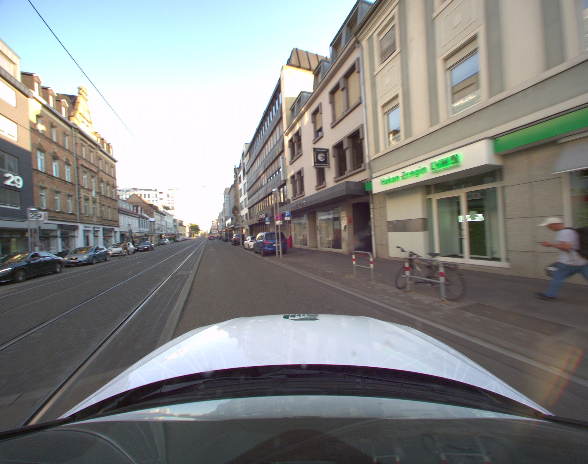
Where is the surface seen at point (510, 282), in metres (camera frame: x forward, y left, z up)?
(5.22, -5.05, -1.22)

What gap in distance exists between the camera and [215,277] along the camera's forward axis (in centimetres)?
813

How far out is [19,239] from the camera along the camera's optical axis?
1972cm

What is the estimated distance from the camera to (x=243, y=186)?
159 feet

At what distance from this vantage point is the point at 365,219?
13.6m

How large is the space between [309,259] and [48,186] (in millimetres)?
30216

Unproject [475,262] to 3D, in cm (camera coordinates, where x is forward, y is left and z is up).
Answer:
(712, -574, -103)

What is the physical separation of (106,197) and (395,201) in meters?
45.7

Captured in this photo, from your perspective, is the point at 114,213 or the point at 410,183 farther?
the point at 114,213

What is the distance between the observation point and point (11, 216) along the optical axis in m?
18.6

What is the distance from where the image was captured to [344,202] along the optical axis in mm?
13107

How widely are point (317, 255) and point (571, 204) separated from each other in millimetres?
9831

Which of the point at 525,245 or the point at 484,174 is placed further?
the point at 484,174

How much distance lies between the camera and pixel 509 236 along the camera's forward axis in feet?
19.7

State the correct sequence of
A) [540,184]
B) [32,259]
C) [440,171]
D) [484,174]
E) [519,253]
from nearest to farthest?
[540,184] < [519,253] < [440,171] < [484,174] < [32,259]

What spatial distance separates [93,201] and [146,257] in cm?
2277

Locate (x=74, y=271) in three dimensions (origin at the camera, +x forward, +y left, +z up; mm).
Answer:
(13006, 13187, -2362)

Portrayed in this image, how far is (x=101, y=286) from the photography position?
24.2 feet

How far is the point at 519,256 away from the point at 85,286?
1330 centimetres

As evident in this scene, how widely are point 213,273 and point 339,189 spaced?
274 inches

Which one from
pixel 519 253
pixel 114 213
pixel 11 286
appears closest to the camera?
pixel 519 253

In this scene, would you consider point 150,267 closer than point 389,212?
No

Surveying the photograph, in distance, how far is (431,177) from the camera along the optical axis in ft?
24.0
